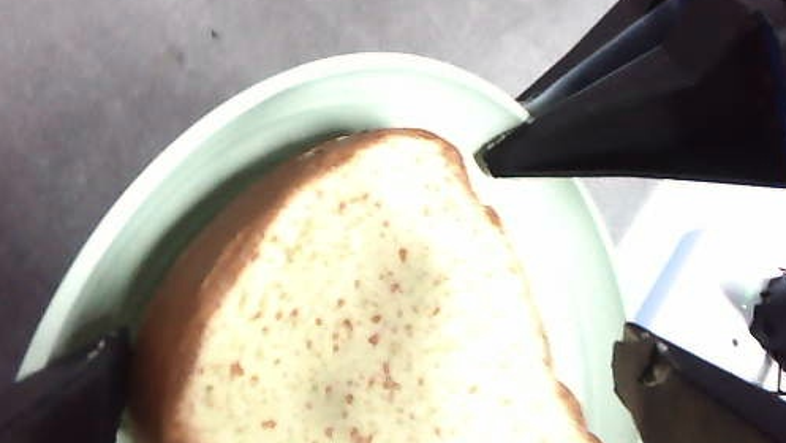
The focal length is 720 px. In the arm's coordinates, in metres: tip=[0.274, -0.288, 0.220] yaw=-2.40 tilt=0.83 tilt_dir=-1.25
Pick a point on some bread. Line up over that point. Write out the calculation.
Bread: pixel (358, 371)
Going straight down, the gripper lands at: (376, 350)
Offset right in the picture ≈ -0.007 m
Offset up in the picture ≈ -0.005 m
Picture right, in the arm's axes = (cos(yaw), sin(yaw)) = (cos(-2.40), sin(-2.40)) = (-0.737, -0.675)
Picture up, in the arm's axes = (-sin(yaw), cos(yaw)) = (0.675, -0.737)
Move = offset right × picture right + offset up × picture up = -0.007 × (-0.737, -0.675) + (-0.005) × (0.675, -0.737) = (0.002, 0.008) m
Goal = tip + move = (0.274, -0.288) + (0.002, 0.008) = (0.276, -0.280) m
Distance to move = √(0.002² + 0.008²) = 0.008 m
Lined up already (within 0.02 m)? 0.008 < 0.02, so yes
